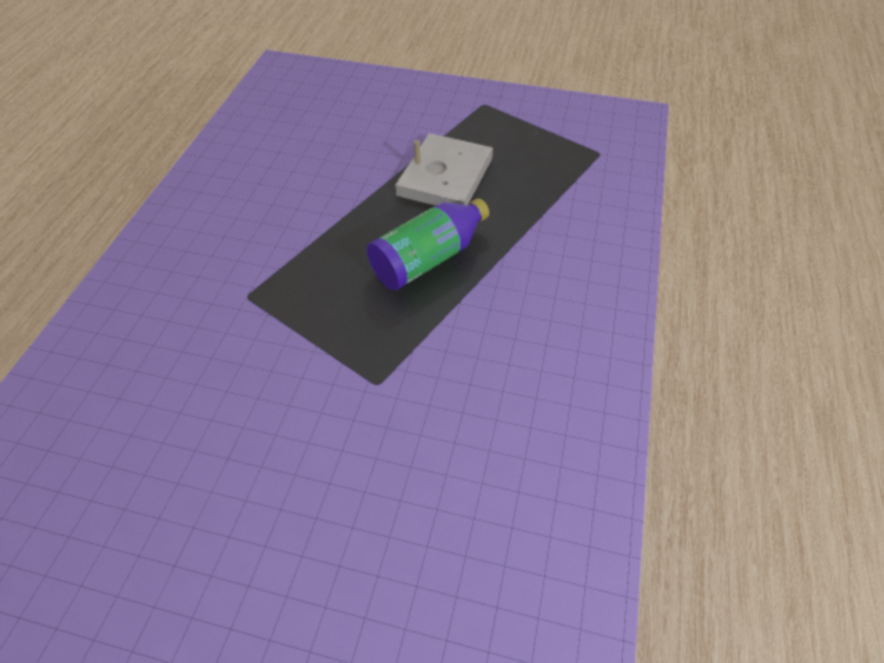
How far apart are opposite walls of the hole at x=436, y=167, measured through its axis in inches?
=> about 1.3 in
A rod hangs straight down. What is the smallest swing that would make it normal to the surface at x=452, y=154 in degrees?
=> about 0 degrees
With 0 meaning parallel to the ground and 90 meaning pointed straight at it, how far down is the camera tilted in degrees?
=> about 53 degrees
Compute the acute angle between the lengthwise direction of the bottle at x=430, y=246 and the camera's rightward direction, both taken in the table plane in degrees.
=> about 40 degrees
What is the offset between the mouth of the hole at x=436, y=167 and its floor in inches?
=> about 0.3 in
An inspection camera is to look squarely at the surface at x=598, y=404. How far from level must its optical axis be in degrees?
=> about 90 degrees
